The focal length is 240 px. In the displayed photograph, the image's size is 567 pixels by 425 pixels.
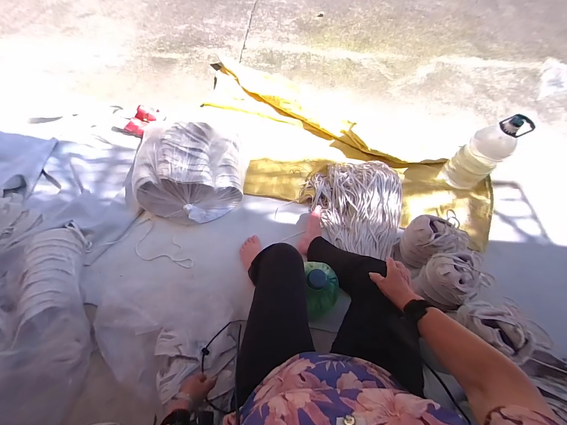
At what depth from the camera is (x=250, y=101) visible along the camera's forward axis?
1401mm

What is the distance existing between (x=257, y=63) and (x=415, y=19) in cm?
157.1

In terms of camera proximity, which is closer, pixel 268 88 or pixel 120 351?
pixel 120 351

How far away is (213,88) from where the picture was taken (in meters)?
1.478

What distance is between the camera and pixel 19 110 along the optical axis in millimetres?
1300

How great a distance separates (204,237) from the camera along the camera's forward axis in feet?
3.327

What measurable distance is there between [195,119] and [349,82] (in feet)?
3.334

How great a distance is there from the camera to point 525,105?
5.681 ft

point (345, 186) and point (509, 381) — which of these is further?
point (345, 186)

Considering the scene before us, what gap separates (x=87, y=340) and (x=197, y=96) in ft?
4.211

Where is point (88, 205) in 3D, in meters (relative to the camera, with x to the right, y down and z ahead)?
(-0.814, -0.030, 1.018)

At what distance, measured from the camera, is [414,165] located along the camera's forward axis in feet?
3.990

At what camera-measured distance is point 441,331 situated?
418 mm

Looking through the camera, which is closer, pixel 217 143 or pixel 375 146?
pixel 217 143

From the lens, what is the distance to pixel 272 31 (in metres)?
1.852

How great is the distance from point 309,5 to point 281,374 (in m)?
2.734

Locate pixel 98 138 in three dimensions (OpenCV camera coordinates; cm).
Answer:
(-91.9, -36.8, 121.2)

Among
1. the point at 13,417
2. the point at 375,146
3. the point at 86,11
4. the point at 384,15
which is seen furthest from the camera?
the point at 384,15

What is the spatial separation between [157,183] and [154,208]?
0.506 ft

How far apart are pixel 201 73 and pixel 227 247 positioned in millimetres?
1176

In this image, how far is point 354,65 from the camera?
66.95 inches

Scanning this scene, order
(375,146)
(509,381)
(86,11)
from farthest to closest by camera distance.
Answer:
1. (86,11)
2. (375,146)
3. (509,381)

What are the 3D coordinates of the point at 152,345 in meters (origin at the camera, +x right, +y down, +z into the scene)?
(-0.432, 0.440, 0.808)
